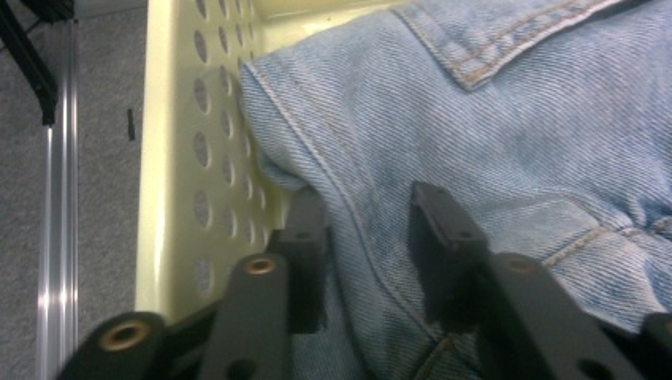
Compared with the spot at (37, 149), is the folded light blue denim garment at pixel (493, 133) farther from the camera?
Answer:
nope
At what distance from the camera does the pale yellow perforated plastic basket at pixel (170, 151) appear, in inches?
Answer:
Maybe 2.8 inches.
Tell me the distance between the camera and the spot at (314, 26). Report lengths in inches.
Answer:
It's 6.9 inches away.
Are the camera and the spot at (542, 255) separated by more than 2 inches?
Answer:
yep
